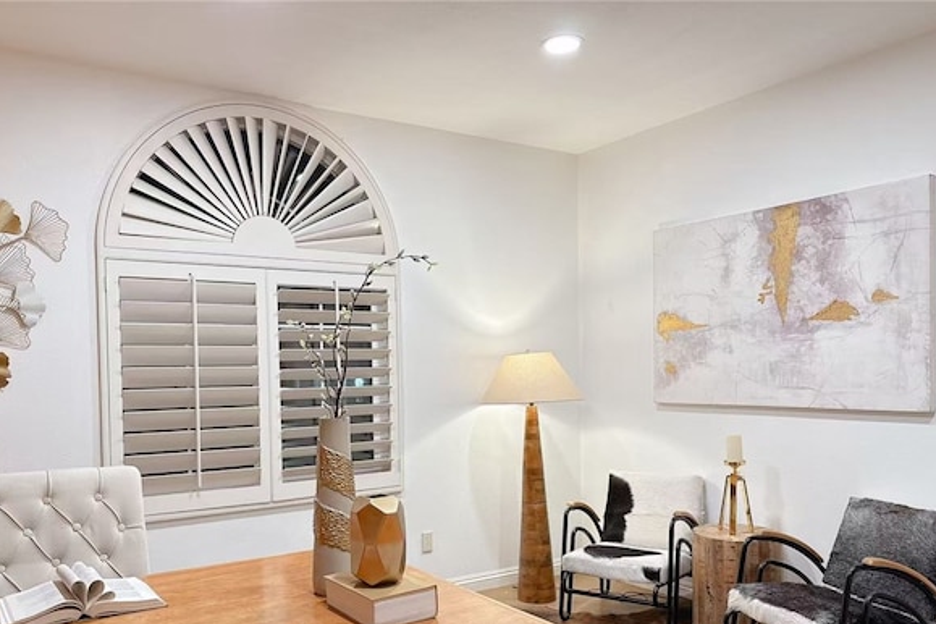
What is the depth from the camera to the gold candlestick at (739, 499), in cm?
358.2
